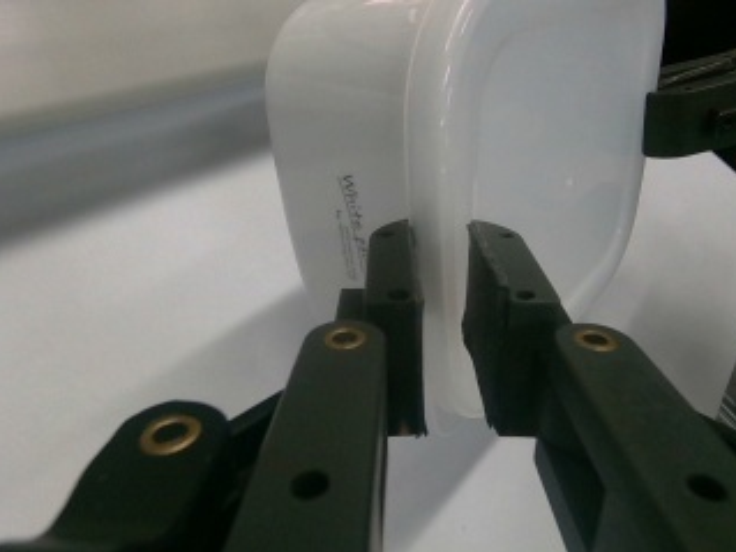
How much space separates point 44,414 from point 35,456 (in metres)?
0.01

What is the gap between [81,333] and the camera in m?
0.18

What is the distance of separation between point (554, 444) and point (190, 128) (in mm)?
222

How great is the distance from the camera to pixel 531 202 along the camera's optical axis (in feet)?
0.54

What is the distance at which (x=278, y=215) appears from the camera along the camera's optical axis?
23.3 cm

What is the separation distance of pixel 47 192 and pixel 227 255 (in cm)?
6.9

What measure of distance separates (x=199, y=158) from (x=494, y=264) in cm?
18.2

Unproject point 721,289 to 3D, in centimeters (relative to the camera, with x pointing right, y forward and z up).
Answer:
(25.1, 33.5, -1.0)

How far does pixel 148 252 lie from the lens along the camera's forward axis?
0.20 m

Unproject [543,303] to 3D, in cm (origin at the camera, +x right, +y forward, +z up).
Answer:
(2.9, 7.9, -0.4)

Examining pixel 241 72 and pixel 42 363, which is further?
pixel 241 72

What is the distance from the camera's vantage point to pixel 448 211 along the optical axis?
11.3 centimetres

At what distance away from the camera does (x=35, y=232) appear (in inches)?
7.51

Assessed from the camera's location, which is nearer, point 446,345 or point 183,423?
point 183,423

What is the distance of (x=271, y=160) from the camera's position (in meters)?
0.25

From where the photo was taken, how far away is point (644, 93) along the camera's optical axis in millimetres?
168

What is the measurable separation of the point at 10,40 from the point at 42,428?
0.16 m

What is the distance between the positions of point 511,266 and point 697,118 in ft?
0.39

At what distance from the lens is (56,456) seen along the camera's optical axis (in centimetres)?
15.5

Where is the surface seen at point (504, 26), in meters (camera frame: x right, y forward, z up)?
(0.033, 0.117, 0.060)

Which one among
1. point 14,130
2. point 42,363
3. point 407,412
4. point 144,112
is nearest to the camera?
point 407,412

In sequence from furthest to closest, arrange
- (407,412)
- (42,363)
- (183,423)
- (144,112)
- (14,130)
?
(144,112), (14,130), (42,363), (407,412), (183,423)

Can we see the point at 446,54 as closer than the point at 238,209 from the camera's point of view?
Yes
